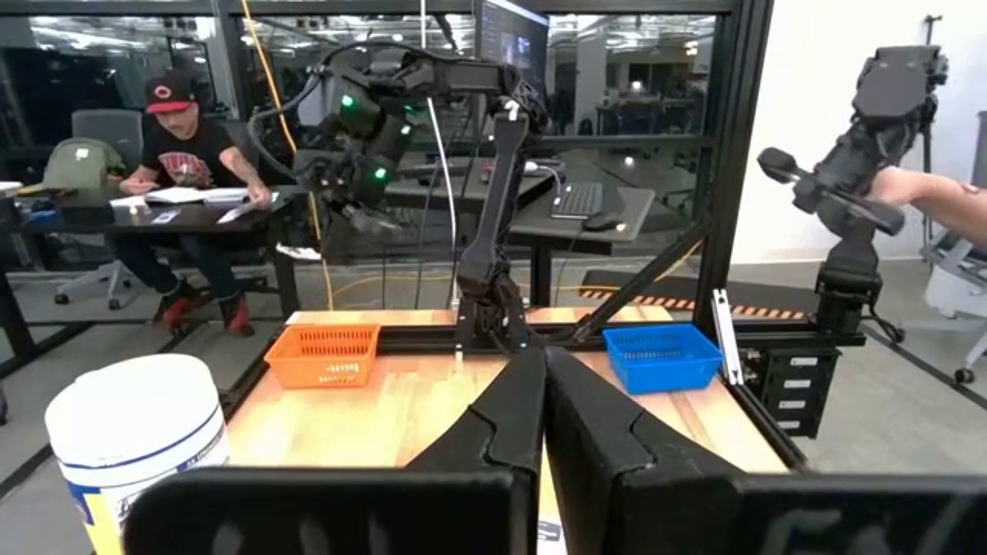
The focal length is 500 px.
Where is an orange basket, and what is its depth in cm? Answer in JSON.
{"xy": [316, 364], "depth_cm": 73.1}
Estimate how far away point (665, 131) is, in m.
3.40
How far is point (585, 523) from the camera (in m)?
0.07
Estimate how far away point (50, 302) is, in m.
3.04
